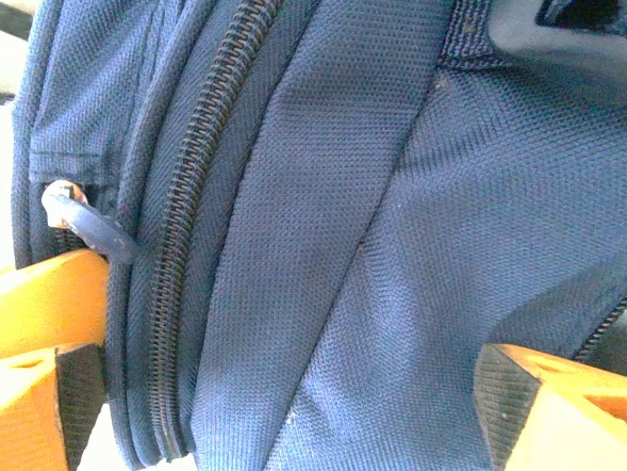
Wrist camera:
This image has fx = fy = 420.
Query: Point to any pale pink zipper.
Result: not in view
